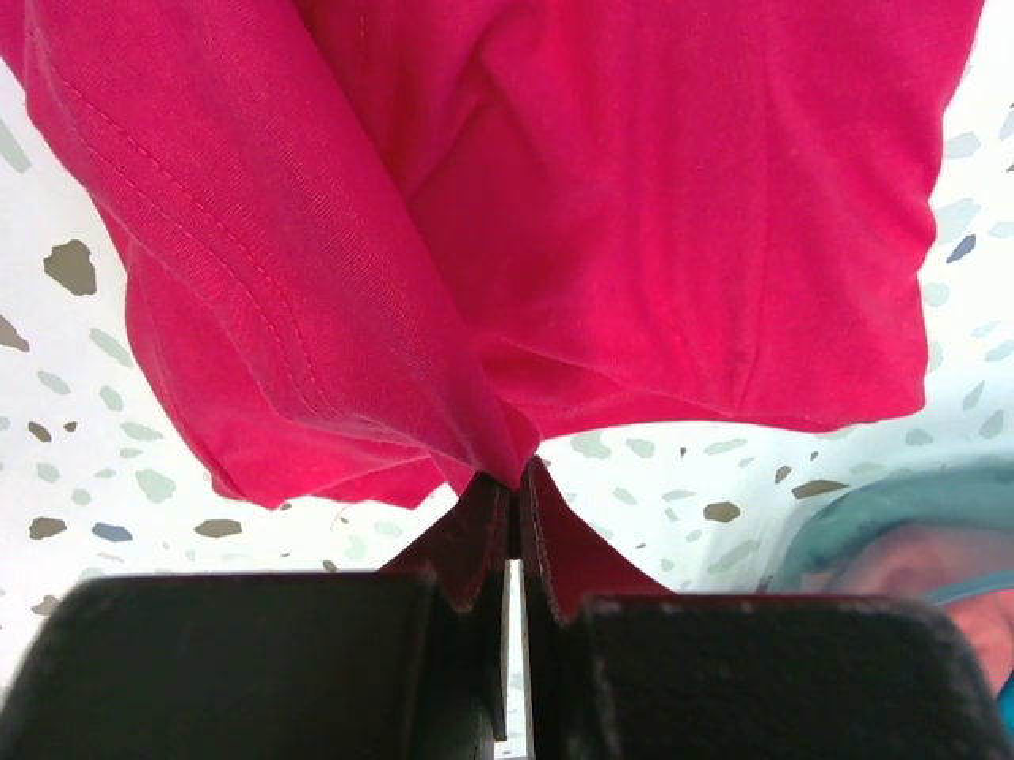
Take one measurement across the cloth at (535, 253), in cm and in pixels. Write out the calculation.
Actual size ≈ 25.1 cm
Edge pixels: (121, 253), (924, 253)
Size in the image = 924 − 121 = 803 px
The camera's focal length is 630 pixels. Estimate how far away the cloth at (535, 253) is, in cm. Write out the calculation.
Depth = focal length × actual size ÷ size in the image = 630 × 25.1 ÷ 803 = 19.7 cm
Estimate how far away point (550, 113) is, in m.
0.164
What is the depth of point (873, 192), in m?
0.185
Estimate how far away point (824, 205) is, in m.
0.186
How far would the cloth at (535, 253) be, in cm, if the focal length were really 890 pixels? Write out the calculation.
Depth = focal length × actual size ÷ size in the image = 890 × 25.1 ÷ 803 = 27.8 cm
